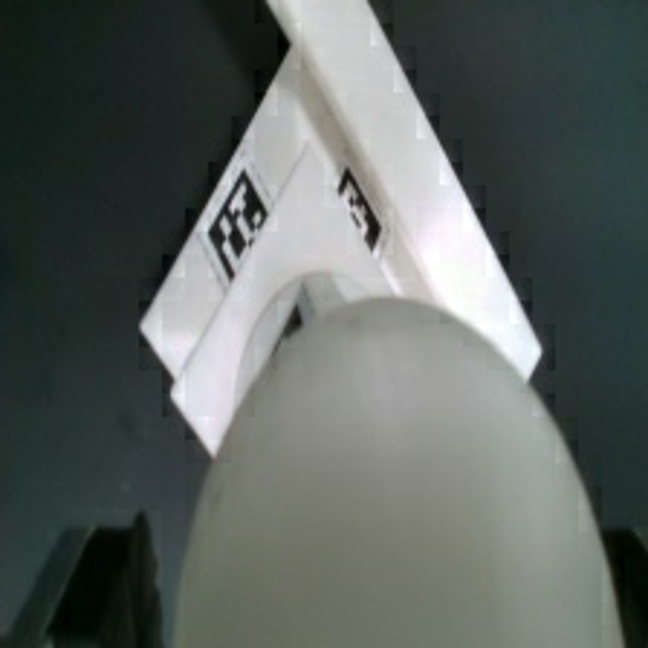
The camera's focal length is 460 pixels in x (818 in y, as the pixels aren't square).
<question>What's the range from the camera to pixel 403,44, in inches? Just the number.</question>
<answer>7.4</answer>
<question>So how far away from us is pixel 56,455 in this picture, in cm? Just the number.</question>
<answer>18.5</answer>
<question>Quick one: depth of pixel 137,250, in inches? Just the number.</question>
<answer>7.1</answer>
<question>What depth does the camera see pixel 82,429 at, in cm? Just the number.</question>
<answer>18.6</answer>
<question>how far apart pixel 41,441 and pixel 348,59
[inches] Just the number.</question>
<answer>5.8</answer>
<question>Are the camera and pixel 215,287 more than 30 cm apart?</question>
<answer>No</answer>
